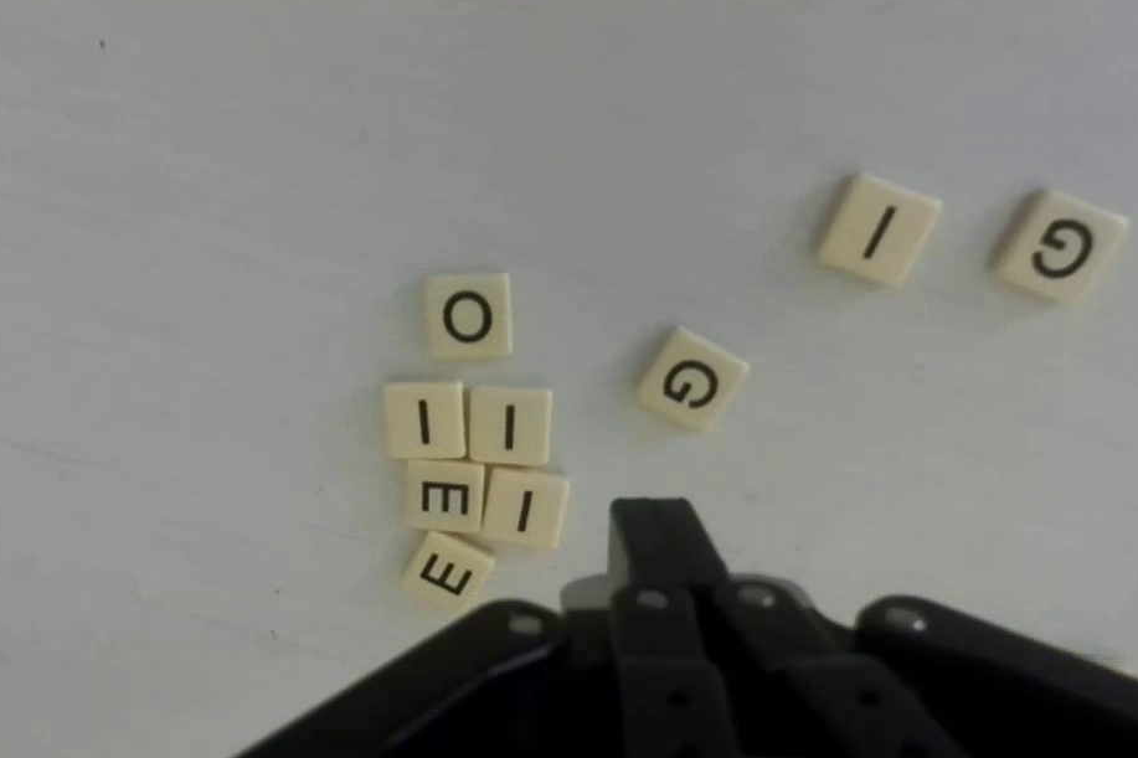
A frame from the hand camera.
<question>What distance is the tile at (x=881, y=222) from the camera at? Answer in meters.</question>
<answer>It's about 0.186m away.</answer>
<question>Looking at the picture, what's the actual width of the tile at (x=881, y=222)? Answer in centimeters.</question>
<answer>Best guess: 1.9cm.</answer>
